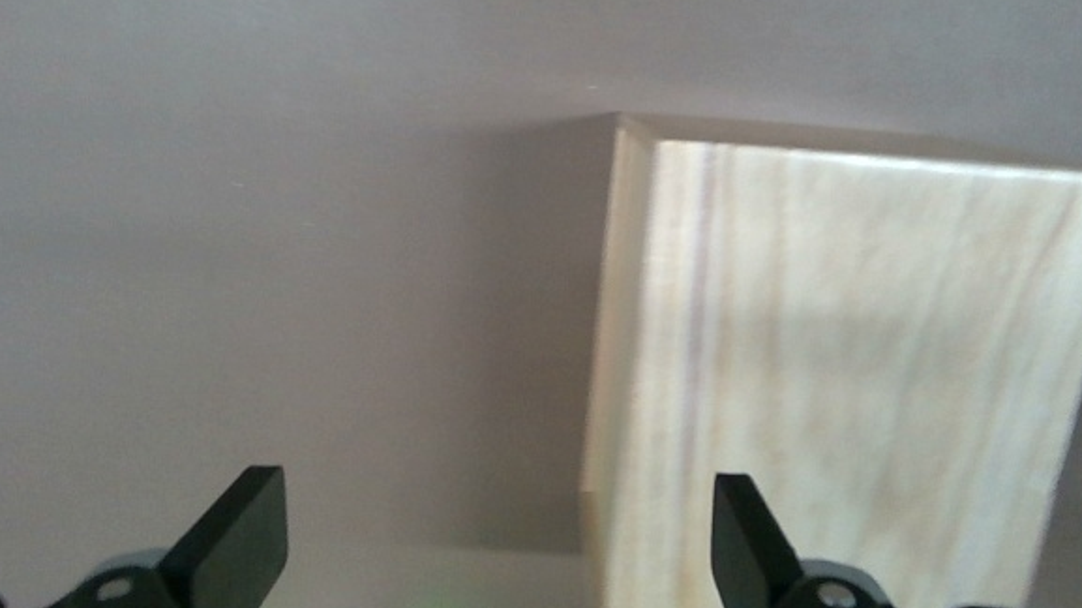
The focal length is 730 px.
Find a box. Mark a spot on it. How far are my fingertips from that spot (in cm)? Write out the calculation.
Where the fingertips would meet: pixel (500, 513), depth ≈ 16.4 cm
Box: pixel (841, 402), depth ≈ 41.3 cm
Ahead = object depth − fingertip depth = 41.3 − 16.4 = 24.9 cm
Right of the fingertips ≈ 17.9 cm
Down from the fingertips ≈ 3.1 cm
Straight-line distance = √(ahead² + right² + down²) = √(24.9² + 17.9² + 3.1²) = 30.8 cm
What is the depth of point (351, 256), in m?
0.611
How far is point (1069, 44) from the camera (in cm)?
57.3
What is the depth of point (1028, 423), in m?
0.418
